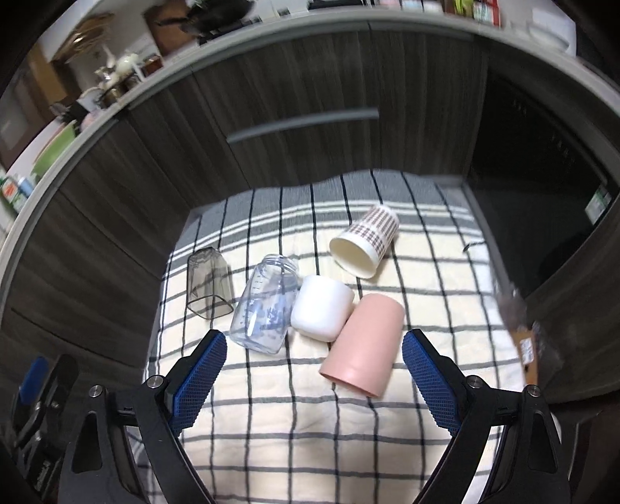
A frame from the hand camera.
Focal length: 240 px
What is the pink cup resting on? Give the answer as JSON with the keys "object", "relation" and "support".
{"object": "pink cup", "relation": "on", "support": "checked cloth"}

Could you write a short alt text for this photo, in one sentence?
A gripper hovers over an assortment of cups on a checked cloth in a kitchen with dark wood-grain cabinets.

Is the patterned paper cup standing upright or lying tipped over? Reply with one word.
Tipped

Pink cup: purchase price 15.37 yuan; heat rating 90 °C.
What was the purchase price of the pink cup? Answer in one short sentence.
The pink cup's purchase price was 15.37 yuan.

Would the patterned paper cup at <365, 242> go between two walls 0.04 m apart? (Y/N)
N.

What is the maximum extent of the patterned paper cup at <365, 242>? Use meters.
0.109

